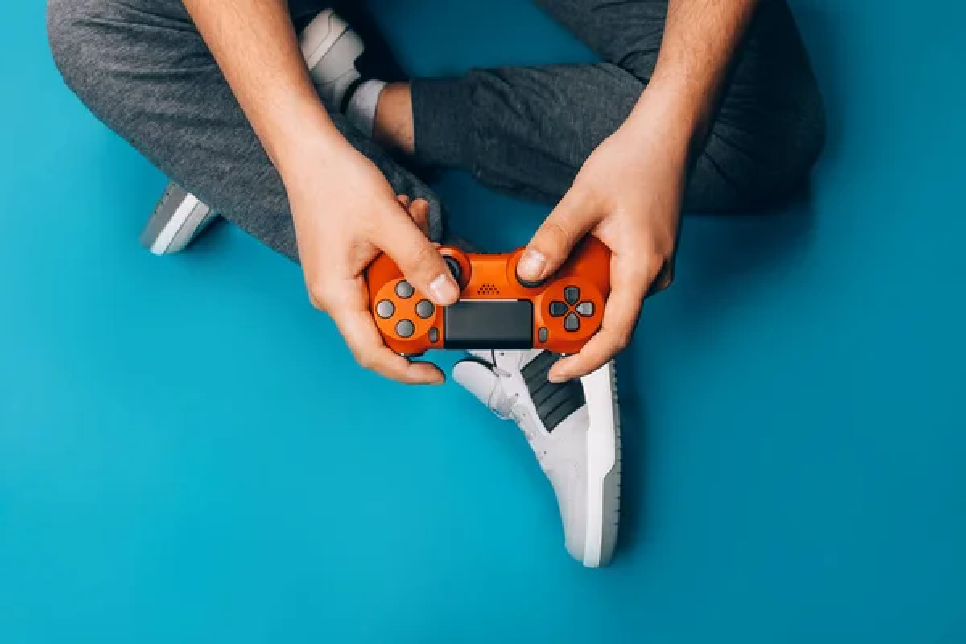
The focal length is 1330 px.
Q1. Please tell me how long the game controller is.
A1. around 6.2 in

